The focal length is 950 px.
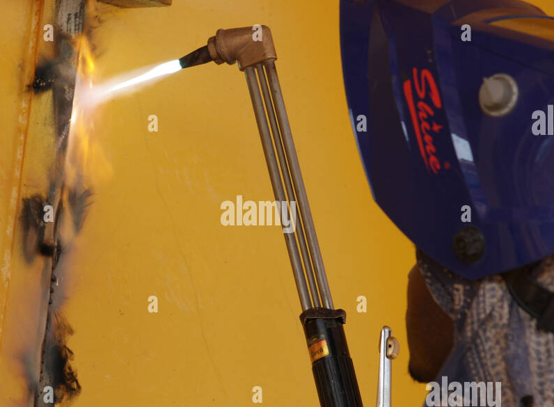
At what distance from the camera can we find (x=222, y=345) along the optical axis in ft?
5.42

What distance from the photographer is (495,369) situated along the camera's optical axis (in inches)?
36.2

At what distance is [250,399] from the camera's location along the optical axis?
5.57 feet

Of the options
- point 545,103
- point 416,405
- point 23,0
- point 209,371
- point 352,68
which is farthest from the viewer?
point 416,405

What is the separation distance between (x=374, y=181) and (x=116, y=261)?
593mm

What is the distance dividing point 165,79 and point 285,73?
0.27 metres

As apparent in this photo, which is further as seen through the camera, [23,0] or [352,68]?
[23,0]

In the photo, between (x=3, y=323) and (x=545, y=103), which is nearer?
(x=545, y=103)

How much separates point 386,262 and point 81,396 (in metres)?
0.70

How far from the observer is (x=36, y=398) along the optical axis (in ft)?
4.65

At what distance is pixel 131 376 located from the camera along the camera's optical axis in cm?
153

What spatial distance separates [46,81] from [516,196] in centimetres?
75

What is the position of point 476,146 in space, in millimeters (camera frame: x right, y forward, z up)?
(195, 939, 56)

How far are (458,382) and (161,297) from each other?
0.74 m

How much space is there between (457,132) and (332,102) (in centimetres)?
86

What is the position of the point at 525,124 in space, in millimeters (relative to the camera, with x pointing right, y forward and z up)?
(233, 899, 74)

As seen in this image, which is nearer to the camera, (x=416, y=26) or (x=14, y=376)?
(x=416, y=26)

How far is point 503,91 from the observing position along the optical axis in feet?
3.01

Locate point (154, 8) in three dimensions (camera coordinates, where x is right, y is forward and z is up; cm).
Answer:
(-19, 153, 31)

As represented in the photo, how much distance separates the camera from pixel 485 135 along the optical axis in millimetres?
929

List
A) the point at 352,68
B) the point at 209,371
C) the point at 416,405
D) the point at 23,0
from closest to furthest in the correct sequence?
the point at 352,68 → the point at 23,0 → the point at 209,371 → the point at 416,405

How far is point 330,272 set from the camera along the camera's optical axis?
1820mm

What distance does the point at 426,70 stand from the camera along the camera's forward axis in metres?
0.98
